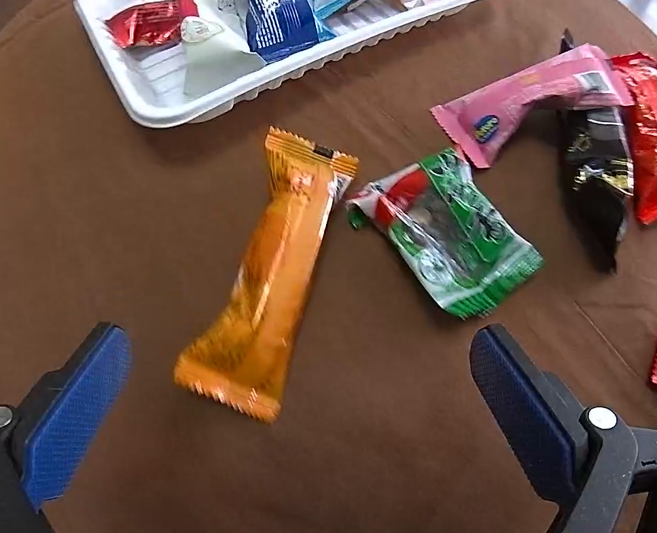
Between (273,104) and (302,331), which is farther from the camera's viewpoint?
(273,104)

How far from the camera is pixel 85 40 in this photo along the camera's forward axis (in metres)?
0.26

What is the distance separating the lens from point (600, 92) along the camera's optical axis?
0.19m

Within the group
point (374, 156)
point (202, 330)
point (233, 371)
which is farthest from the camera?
point (374, 156)

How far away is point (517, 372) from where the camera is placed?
90 millimetres

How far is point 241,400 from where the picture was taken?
158mm

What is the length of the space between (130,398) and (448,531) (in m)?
0.15

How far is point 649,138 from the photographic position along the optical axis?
19.2 centimetres

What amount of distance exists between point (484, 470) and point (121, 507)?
161 mm

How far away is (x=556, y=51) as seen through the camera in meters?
0.26

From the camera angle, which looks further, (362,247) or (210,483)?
(362,247)

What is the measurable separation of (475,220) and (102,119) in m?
0.23

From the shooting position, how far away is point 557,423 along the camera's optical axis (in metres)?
0.07

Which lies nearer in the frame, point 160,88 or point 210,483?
point 210,483

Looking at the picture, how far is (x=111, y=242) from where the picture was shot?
0.647 ft

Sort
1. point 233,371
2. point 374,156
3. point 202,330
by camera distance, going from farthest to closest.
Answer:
point 374,156 > point 202,330 > point 233,371

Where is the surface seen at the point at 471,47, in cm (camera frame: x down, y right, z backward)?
(-15.0, 10.4, -25.6)

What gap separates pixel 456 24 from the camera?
0.870 feet

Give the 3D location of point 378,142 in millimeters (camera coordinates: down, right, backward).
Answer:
(-67, 28, -223)

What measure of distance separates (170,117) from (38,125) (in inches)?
5.03

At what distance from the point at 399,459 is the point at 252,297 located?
93 millimetres

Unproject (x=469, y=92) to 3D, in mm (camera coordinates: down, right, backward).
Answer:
(-107, 91, -240)

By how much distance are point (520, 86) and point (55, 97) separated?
30.4cm
